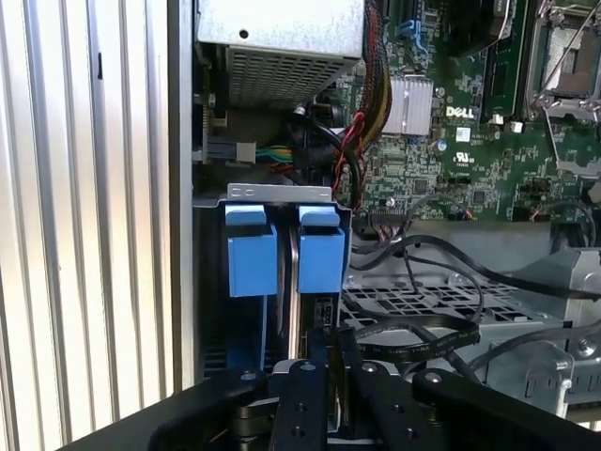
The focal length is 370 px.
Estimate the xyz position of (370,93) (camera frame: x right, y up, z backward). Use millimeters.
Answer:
(43, 83, -225)

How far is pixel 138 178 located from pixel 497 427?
11.27 inches

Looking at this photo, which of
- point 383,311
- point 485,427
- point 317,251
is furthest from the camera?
point 383,311

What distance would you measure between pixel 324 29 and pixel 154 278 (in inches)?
9.54

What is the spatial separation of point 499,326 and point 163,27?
33.0 cm

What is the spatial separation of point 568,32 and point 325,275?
32.4 centimetres

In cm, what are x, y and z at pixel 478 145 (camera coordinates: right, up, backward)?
(15.3, 7.3, -31.7)

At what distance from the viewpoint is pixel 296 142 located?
25.6 cm

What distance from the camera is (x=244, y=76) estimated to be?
178mm

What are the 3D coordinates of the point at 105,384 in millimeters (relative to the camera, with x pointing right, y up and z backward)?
(-163, -129, -308)

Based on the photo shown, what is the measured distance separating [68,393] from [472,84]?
0.42m

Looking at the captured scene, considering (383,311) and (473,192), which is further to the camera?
(473,192)

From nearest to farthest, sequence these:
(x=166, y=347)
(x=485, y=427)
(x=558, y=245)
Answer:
(x=485, y=427)
(x=166, y=347)
(x=558, y=245)

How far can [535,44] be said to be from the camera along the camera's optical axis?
31.0 centimetres

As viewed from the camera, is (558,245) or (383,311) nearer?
(383,311)

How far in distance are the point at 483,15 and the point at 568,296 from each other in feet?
0.66

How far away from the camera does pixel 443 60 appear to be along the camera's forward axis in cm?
29.7

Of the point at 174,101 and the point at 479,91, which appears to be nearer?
the point at 174,101

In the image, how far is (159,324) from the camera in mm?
314

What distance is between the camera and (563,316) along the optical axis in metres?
0.27

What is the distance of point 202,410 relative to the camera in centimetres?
8.4

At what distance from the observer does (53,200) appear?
27.8 cm

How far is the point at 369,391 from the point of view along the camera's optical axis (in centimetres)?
9.0
